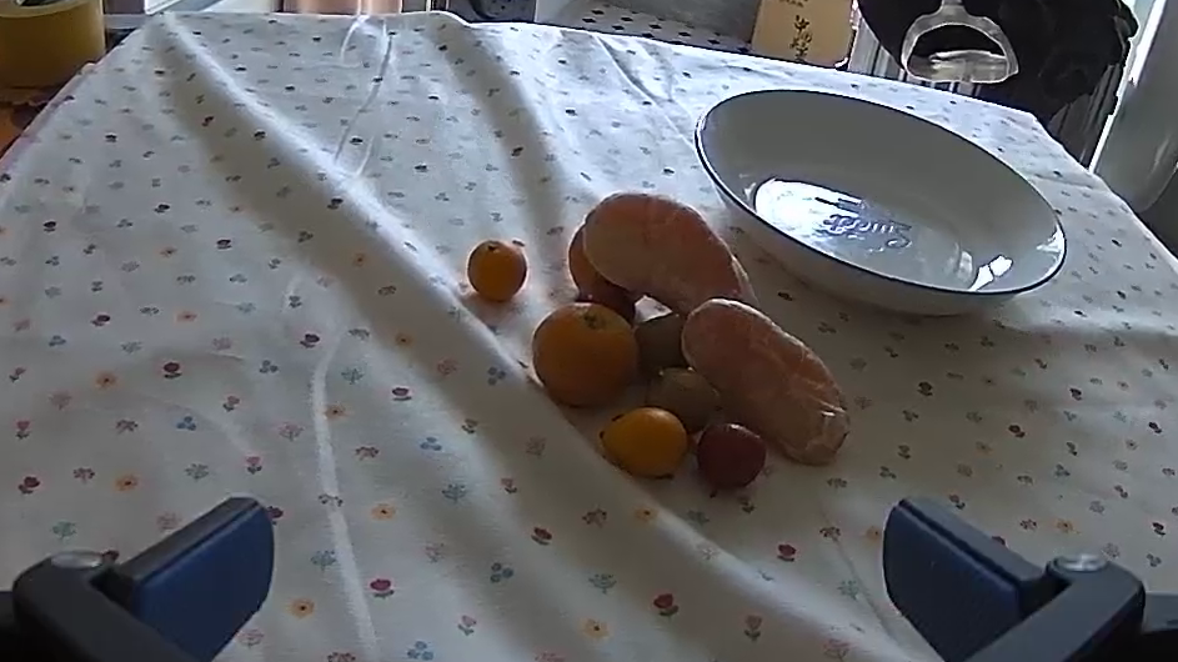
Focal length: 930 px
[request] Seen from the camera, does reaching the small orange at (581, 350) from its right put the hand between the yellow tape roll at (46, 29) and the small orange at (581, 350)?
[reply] no
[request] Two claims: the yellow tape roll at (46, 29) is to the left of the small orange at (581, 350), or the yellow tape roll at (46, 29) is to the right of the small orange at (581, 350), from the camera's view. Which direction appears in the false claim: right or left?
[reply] right
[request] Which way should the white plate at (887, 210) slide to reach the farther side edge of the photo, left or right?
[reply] left
